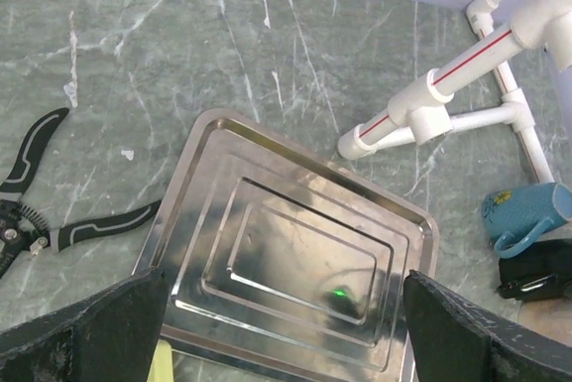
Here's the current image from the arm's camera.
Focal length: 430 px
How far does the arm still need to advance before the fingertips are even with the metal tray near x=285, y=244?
0.208 meters
